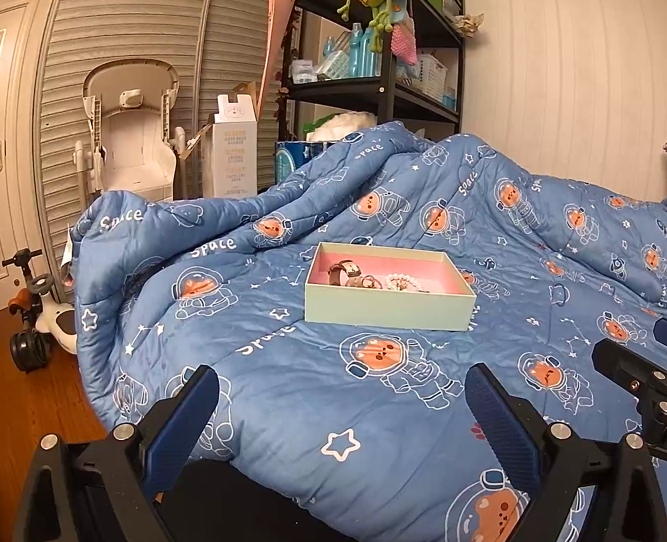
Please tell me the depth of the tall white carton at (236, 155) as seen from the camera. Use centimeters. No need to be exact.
Approx. 70 cm
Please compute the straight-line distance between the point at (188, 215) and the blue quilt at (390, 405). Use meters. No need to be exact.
Approx. 0.37 m
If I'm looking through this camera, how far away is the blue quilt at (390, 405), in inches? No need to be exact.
Approx. 9 in
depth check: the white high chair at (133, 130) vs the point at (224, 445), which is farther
The white high chair at (133, 130)
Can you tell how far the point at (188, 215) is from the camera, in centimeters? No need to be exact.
Approx. 41 cm
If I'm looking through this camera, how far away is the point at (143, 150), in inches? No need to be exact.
Approx. 46 in
